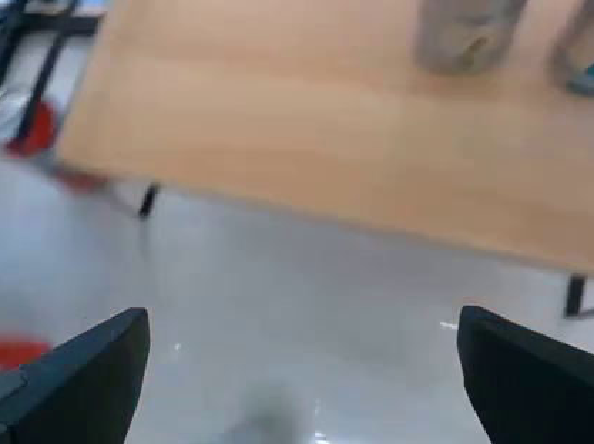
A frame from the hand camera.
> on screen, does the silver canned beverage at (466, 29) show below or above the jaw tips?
Above.
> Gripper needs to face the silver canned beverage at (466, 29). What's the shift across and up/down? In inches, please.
Right: 3.7 inches / up: 3.3 inches.
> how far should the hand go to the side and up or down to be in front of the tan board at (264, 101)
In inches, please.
Left: 0.6 inches / up: 1.7 inches.
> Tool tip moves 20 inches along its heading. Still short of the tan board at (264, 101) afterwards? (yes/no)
No.
